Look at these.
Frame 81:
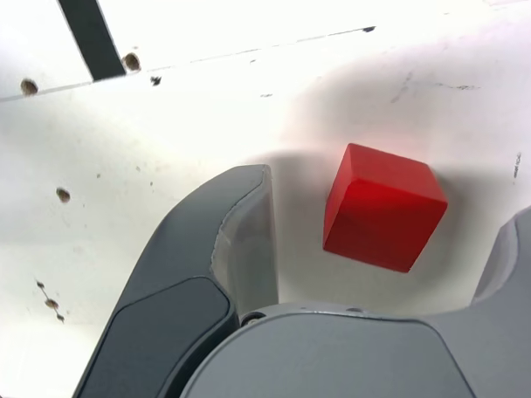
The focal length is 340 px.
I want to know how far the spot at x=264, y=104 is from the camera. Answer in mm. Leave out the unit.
166
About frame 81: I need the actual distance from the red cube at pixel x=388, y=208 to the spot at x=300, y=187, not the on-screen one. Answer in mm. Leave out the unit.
58
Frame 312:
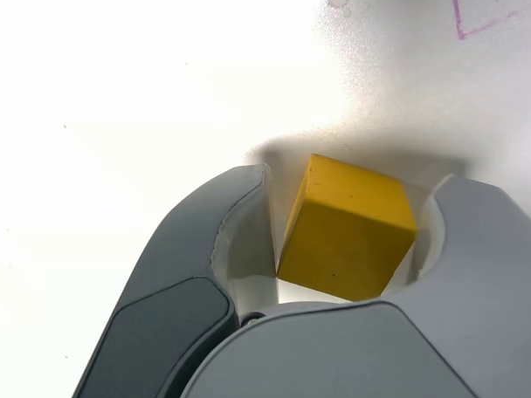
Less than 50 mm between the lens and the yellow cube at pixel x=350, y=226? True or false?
false
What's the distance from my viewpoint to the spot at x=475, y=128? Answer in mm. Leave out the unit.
130
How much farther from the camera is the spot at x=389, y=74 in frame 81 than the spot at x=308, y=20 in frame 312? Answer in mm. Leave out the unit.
28
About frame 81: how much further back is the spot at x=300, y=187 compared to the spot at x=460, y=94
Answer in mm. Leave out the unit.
37
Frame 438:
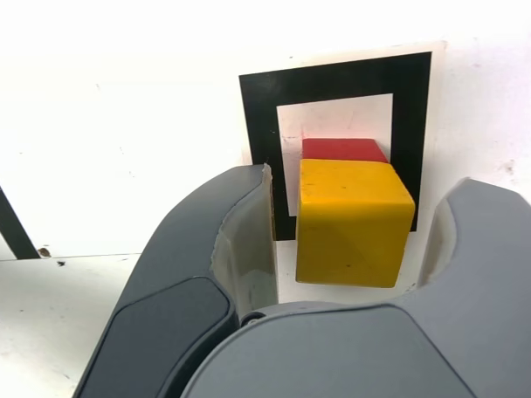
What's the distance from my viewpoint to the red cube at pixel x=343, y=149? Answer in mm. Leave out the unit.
174
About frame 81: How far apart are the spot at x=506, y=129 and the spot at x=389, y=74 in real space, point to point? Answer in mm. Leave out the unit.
58
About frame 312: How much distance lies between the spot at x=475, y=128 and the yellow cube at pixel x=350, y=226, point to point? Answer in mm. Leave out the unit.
66
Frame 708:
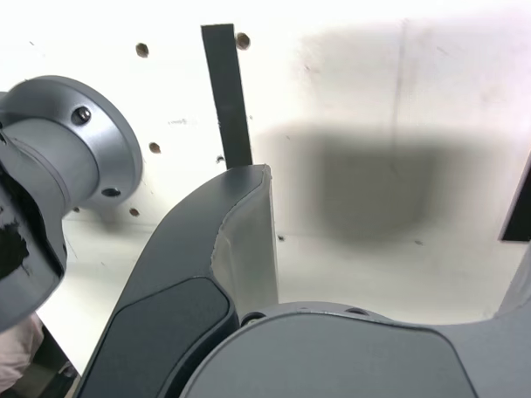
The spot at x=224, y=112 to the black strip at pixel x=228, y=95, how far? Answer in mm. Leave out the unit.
12
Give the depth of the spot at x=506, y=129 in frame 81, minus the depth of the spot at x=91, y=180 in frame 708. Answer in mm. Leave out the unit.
-84
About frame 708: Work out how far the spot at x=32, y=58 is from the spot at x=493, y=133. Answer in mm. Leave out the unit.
297
